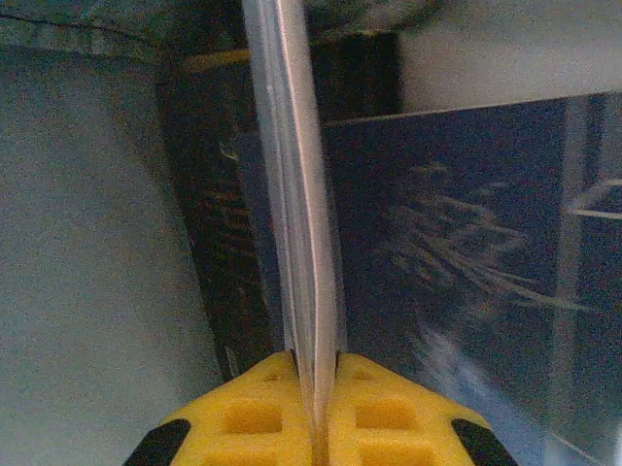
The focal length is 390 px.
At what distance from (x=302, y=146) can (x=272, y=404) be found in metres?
0.047

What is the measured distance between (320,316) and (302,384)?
1.4cm

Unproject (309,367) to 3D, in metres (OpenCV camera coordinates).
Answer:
(0.000, 0.025, 0.074)

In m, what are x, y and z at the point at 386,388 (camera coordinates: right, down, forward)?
(0.014, 0.029, 0.072)

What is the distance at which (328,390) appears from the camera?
7.2 centimetres

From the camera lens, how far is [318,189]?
71mm

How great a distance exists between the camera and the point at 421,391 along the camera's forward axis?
0.071 meters

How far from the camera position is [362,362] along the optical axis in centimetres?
8.4

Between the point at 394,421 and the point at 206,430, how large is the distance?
34mm

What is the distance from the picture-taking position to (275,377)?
3.09 inches

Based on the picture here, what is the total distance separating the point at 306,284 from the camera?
0.072 meters

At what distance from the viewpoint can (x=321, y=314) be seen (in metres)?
0.073

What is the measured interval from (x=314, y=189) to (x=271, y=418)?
43 millimetres

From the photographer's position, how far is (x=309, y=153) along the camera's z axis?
0.070m

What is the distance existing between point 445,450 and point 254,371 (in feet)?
0.134

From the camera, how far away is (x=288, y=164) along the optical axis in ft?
0.230

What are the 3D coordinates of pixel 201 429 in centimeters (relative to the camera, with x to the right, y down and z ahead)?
(-1.7, 3.0, 6.0)

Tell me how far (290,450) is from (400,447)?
17 millimetres
